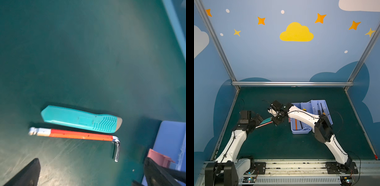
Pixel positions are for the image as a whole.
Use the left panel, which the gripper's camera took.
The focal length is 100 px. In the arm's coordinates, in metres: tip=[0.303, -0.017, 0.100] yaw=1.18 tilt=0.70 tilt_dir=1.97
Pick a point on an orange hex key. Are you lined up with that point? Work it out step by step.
Orange hex key: pixel (80, 134)
Going straight down, the gripper lands at: (63, 134)
Gap right in the picture ≈ 0.029 m
Gap up in the picture ≈ -0.004 m
Picture right, in the arm's axes = (cos(yaw), sin(yaw)) = (cos(1.18), sin(1.18)) = (0.381, 0.925)
Picture up, in the arm's axes = (-sin(yaw), cos(yaw)) = (-0.925, 0.381)
Move = gap right * picture right + gap up * picture up = 0.029 * (0.381, 0.925) + (-0.004) * (-0.925, 0.381) = (0.015, 0.025) m
Goal = tip + move = (0.303, -0.017) + (0.015, 0.025) = (0.318, 0.008) m
Distance to move = sqrt(0.015^2 + 0.025^2) = 0.029 m
Lined up (within 0.02 m)? 0.029 >= 0.02, so no
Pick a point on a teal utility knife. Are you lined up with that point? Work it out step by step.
Teal utility knife: pixel (81, 119)
Going straight down, the gripper lands at: (63, 134)
Gap right in the picture ≈ 0.030 m
Gap up in the picture ≈ 0.020 m
Picture right, in the arm's axes = (cos(yaw), sin(yaw)) = (cos(1.18), sin(1.18)) = (0.381, 0.925)
Picture up, in the arm's axes = (-sin(yaw), cos(yaw)) = (-0.925, 0.381)
Move = gap right * picture right + gap up * picture up = 0.030 * (0.381, 0.925) + 0.020 * (-0.925, 0.381) = (-0.007, 0.035) m
Goal = tip + move = (0.303, -0.017) + (-0.007, 0.035) = (0.296, 0.018) m
Distance to move = sqrt((-0.007)^2 + 0.035^2) = 0.036 m
Lined up (within 0.02 m)? 0.036 >= 0.02, so no
